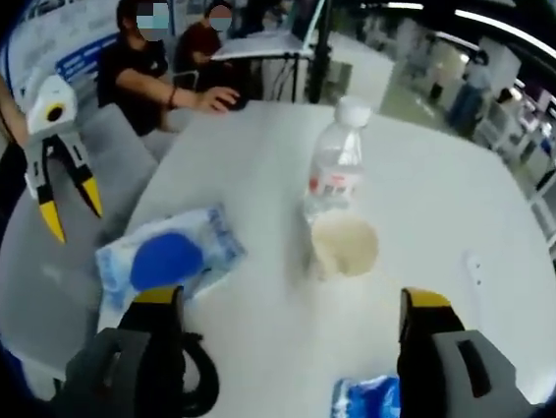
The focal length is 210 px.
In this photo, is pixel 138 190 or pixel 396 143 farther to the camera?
pixel 396 143

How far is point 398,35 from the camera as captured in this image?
2655 mm

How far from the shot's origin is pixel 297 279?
0.795 ft

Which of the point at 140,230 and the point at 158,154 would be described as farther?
the point at 158,154

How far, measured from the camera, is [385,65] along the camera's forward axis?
1341 mm

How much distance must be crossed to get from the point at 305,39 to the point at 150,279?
0.59 meters

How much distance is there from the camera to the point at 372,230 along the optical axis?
0.19 meters

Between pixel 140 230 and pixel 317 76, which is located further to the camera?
pixel 317 76

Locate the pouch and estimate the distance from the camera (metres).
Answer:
[166, 258], 0.237 metres

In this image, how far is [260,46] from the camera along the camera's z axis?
18.48 inches

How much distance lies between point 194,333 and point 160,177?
27.6 centimetres

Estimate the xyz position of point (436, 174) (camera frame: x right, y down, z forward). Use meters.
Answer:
(0.367, -0.076, 0.378)

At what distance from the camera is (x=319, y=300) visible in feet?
0.74

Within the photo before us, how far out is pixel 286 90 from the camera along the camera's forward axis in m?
1.75

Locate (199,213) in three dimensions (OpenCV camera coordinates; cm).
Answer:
(-11.0, 0.8, 28.0)

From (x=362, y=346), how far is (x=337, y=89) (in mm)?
2126

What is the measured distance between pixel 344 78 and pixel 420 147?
1576 millimetres

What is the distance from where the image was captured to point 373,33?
2821 millimetres
